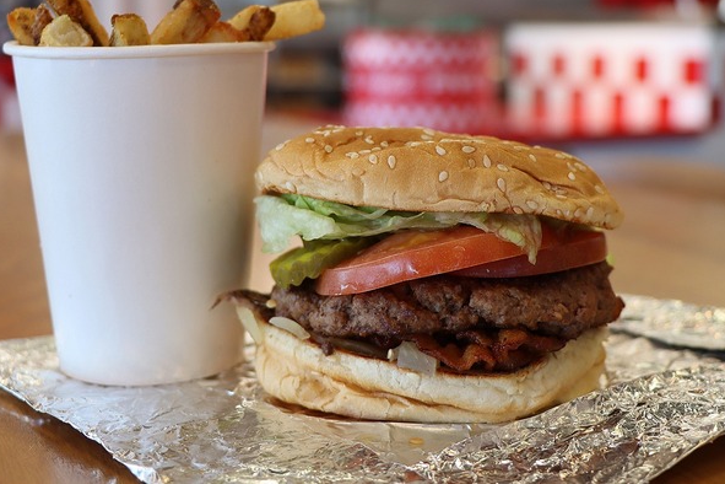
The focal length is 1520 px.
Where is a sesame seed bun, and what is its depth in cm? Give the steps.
Pixel: (436, 173)
Edge pixels: (266, 159), (616, 203)
Apparent span = sqrt((616 - 266)^2 + (203 - 159)^2) = 353 px
Real span ≈ 10.5 cm
Distance from the camera = focal length * real span / apparent span = 1520 * 10.5 / 353 = 45.2 cm
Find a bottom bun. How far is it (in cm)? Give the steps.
Pixel: (418, 390)
Edge pixels: (257, 372), (598, 387)
Apparent span = sqrt((598 - 257)^2 + (387 - 372)^2) = 341 px
Real span ≈ 10.4 cm
Distance from the camera = focal length * real span / apparent span = 1520 * 10.4 / 341 = 46.4 cm
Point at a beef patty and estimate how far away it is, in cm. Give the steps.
Pixel: (460, 306)
Edge pixels: (276, 313), (622, 301)
Apparent span = sqrt((622 - 276)^2 + (313 - 301)^2) = 346 px
Real span ≈ 10.5 cm
Distance from the camera = focal length * real span / apparent span = 1520 * 10.5 / 346 = 46.1 cm
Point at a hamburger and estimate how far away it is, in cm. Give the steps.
Pixel: (428, 277)
Edge pixels: (230, 295), (609, 284)
Apparent span = sqrt((609 - 230)^2 + (295 - 284)^2) = 379 px
Real span ≈ 11.5 cm
Distance from the camera = focal length * real span / apparent span = 1520 * 11.5 / 379 = 46.1 cm
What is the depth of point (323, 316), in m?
0.465
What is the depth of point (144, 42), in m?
0.465
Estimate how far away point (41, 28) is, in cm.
46.0
